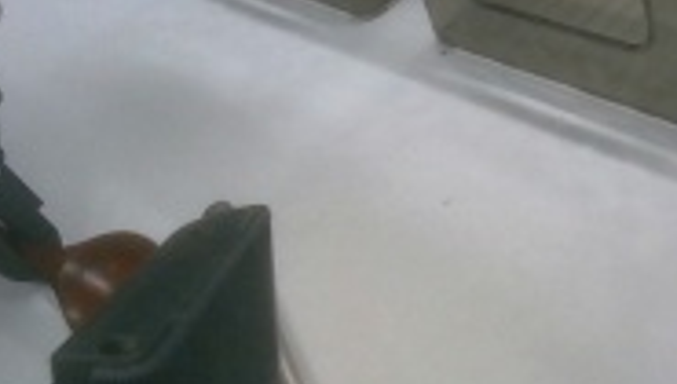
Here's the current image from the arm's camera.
nearer the camera? the spot at <576, 232> or the spot at <389, 78>
Reply in plain English. From the camera's viewpoint, the closer of the spot at <576, 232> and the spot at <389, 78> is the spot at <576, 232>.
Estimate the distance between the camera and the spot at <499, 356>. I need it in metres. Reply in plain English. Relative to the camera, the spot at <499, 356> sits at a depth of 0.238 m.
How far away from the viewer does the spot at <484, 279> sit, in metres? Reply in plain English. From the lens, the spot at <484, 279> is about 0.258 m away.
What's farther from the viewpoint: the spot at <75, 118> or the spot at <580, 309>? Reply in plain English. Measured from the camera, the farther of the spot at <75, 118> and the spot at <580, 309> is the spot at <75, 118>.
Find the depth of the spot at <419, 323>. I need it in metres. Reply in plain English. As far as I can tell, the spot at <419, 323> is 0.257 m from the camera.
